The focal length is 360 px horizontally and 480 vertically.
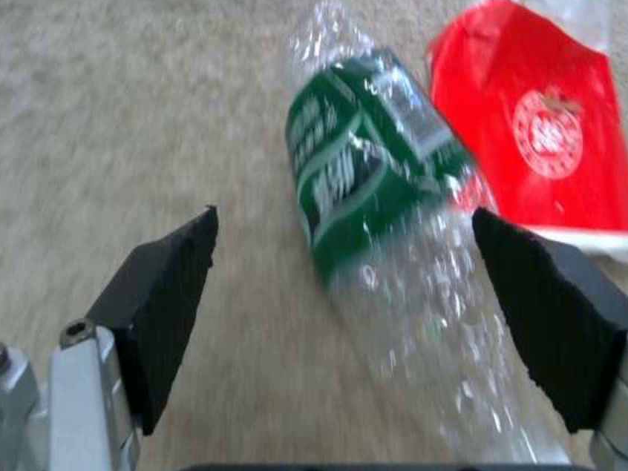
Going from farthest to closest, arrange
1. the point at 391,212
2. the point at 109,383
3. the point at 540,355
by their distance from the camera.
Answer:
the point at 391,212, the point at 540,355, the point at 109,383

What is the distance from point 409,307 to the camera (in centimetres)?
14.5

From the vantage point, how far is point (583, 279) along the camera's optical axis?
3.50 inches

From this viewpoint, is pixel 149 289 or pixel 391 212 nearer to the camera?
pixel 149 289

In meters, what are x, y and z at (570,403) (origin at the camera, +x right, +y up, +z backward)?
(0.064, -0.031, -0.088)

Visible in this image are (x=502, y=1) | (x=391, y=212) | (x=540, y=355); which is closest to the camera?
(x=540, y=355)

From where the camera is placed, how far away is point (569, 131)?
198mm

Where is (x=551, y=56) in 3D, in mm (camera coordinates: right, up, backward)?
(133, 75, -197)

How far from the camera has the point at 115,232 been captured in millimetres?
144

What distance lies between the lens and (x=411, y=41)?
249 mm

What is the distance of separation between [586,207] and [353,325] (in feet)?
0.47

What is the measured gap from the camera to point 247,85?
0.645 feet

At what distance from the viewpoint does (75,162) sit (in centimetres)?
15.3

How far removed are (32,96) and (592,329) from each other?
0.22 metres

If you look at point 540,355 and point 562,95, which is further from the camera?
point 562,95

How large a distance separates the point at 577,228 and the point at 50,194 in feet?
0.82

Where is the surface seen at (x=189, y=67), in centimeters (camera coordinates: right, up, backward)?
(-6.8, 6.8, -19.3)

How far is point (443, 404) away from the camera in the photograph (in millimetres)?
140

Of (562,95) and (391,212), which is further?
(562,95)

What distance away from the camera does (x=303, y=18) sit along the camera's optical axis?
9.20 inches

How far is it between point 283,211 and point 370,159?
0.05 m

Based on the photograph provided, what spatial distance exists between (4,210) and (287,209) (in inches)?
4.38

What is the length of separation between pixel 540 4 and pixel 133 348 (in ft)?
0.74
